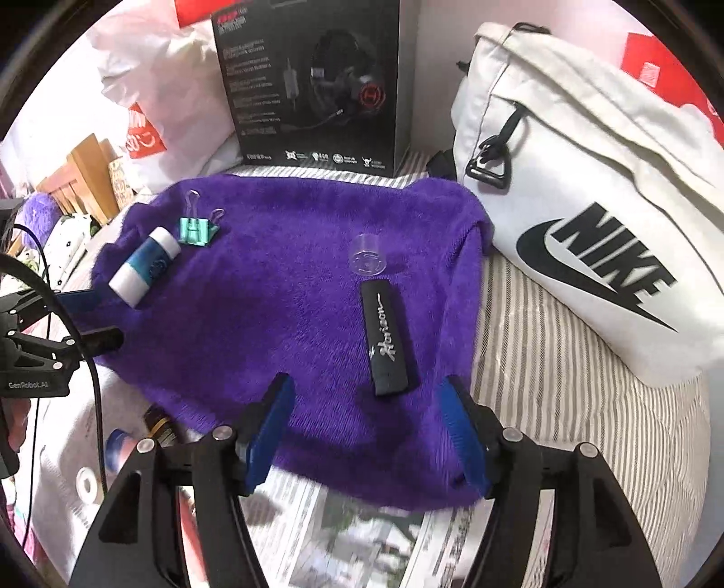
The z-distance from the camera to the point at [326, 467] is 0.133 m.
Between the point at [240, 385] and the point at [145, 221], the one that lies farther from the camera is the point at [145, 221].
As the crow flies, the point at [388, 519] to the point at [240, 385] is 0.120 m.
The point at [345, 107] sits 0.228 m from the camera.
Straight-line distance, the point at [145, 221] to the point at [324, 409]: 0.272 m.
